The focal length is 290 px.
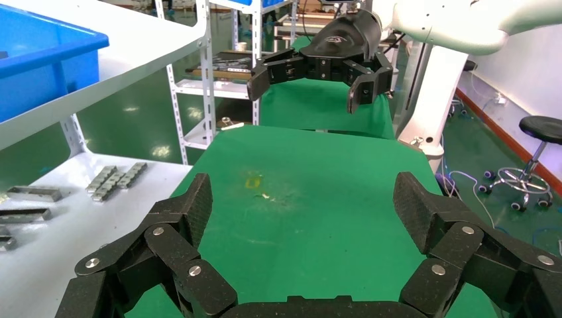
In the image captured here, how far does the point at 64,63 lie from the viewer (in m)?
0.320

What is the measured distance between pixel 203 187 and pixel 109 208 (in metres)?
0.682

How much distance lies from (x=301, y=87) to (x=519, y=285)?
1.222 meters

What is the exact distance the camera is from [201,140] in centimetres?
157.3

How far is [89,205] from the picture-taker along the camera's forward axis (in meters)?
0.703

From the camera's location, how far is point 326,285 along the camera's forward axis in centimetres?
44.5

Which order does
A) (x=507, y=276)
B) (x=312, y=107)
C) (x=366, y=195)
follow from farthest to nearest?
(x=312, y=107)
(x=366, y=195)
(x=507, y=276)

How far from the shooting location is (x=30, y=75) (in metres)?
0.287

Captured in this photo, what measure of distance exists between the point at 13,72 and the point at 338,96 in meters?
1.134

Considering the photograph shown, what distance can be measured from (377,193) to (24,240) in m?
0.760

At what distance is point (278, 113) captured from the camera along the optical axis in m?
1.318

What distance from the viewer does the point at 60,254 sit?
0.574 metres

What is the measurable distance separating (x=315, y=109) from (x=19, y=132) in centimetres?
111.6

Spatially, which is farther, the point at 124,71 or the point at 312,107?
the point at 312,107

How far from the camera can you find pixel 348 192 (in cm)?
63.8

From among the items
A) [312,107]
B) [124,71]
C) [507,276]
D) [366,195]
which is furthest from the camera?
[312,107]

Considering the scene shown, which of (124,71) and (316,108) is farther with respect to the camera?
(316,108)

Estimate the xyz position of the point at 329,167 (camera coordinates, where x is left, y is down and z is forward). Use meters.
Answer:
(-0.118, 0.013, 0.711)

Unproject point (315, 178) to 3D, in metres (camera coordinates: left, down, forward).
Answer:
(-0.078, 0.037, 0.673)

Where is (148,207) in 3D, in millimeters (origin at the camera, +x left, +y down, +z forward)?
(330, 112, 713)

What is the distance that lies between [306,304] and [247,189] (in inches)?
22.02

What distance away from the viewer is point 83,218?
66.5 centimetres

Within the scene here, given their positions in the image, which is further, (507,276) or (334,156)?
(334,156)
